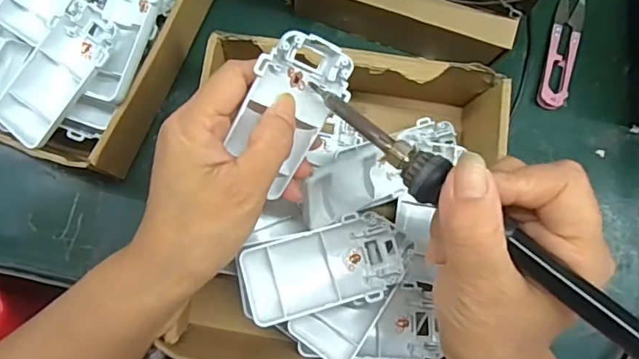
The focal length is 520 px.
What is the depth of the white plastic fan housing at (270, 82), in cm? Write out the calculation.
Opposite edges: (318, 36), (235, 158)
Actual span ≈ 7.9 cm
Apparent span = sqrt((318 - 235)^2 + (158 - 36)^2) = 148 px
Distance from the camera = focal length * actual span / apparent span = 520 * 7.9 / 148 = 27.8 cm
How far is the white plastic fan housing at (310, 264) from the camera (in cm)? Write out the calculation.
Opposite edges: (241, 293), (399, 246)
Actual span ≈ 10.0 cm
Apparent span = sqrt((399 - 241)^2 + (293 - 246)^2) = 165 px
Distance from the camera = focal length * actual span / apparent span = 520 * 10.0 / 165 = 31.5 cm
